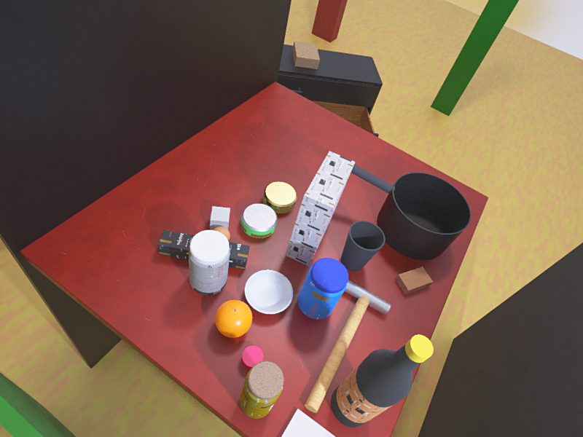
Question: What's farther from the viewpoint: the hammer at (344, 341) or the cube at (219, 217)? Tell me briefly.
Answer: That's the cube.

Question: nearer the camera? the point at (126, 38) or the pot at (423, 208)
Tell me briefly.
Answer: The point at (126, 38), by the look of it.

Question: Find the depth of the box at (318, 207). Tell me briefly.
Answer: Its depth is about 743 millimetres.

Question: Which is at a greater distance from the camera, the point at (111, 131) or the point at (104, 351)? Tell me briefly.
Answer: The point at (104, 351) sits farther back.

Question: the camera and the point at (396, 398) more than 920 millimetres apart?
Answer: No.

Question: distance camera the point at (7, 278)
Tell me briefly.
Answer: Close to 1474 millimetres.

